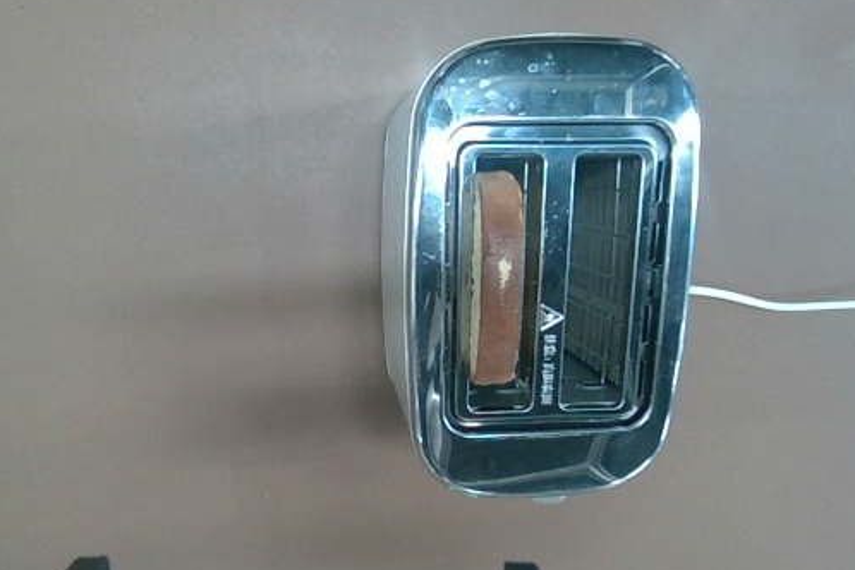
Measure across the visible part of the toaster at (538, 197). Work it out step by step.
Actual size ≈ 24.8 cm
Endpoints: (521, 496), (548, 35)
Apparent size = √((548 − 521)² + (496 − 35)²) = 462 px
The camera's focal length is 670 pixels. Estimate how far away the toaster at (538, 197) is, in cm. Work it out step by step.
Distance from the camera = focal length × actual size ÷ apparent size = 670 × 24.8 ÷ 462 = 36.0 cm
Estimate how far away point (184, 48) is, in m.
0.488
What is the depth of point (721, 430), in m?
0.577
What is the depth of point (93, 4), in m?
0.479
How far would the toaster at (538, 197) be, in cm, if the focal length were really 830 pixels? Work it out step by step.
Distance from the camera = focal length × actual size ÷ apparent size = 830 × 24.8 ÷ 462 = 44.6 cm
